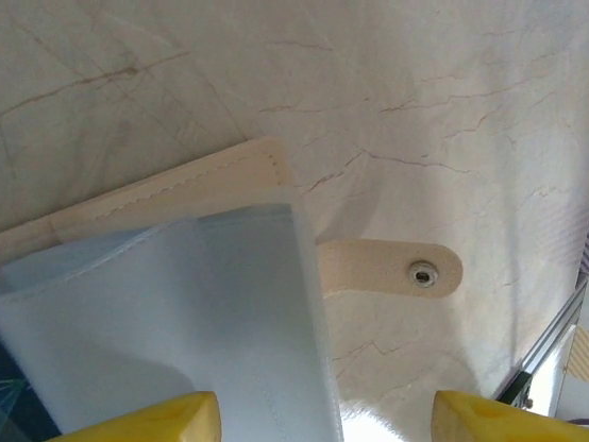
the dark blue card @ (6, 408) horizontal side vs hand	left
